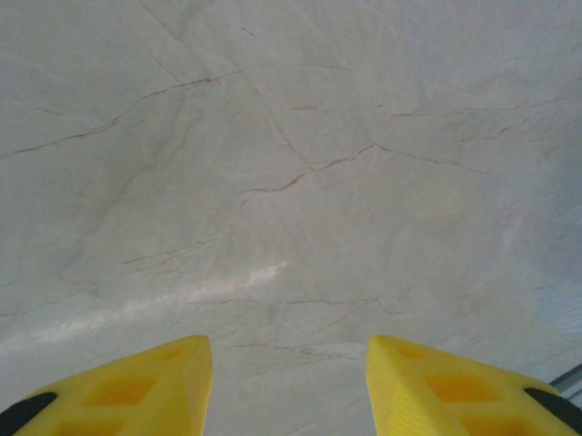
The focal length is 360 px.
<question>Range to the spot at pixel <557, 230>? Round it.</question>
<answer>10 in</answer>
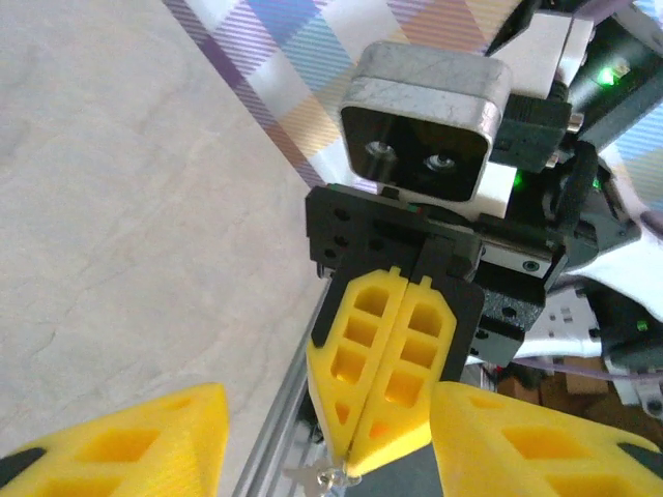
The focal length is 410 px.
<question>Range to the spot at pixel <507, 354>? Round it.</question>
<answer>7 in</answer>
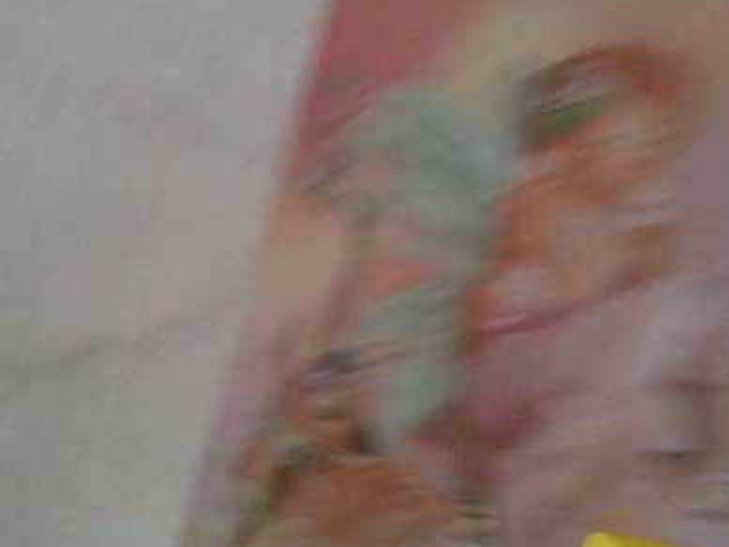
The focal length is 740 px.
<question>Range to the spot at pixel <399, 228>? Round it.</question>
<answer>7 in</answer>
